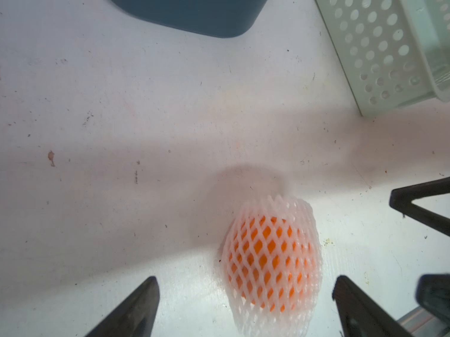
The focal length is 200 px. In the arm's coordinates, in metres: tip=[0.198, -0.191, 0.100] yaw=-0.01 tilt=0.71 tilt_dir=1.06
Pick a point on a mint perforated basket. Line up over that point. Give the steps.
Mint perforated basket: pixel (416, 50)
Going straight down, the gripper lands at: (208, 249)
Error right in the picture: about 0.163 m
Error up in the picture: about 0.164 m
Picture right, in the arm's axes = (cos(yaw), sin(yaw)) = (cos(-0.01), sin(-0.01)) = (1.000, -0.010)
Picture up, in the arm's axes = (-sin(yaw), cos(yaw)) = (0.010, 1.000)
Move = error right * picture right + error up * picture up = 0.163 * (1.000, -0.010) + 0.164 * (0.010, 1.000) = (0.165, 0.162) m
Target = tip + move = (0.198, -0.191) + (0.165, 0.162) = (0.363, -0.029) m
Length of the move = sqrt(0.165^2 + 0.162^2) = 0.231 m
Lined up before moving (within 0.02 m)? 0.231 >= 0.02, so no
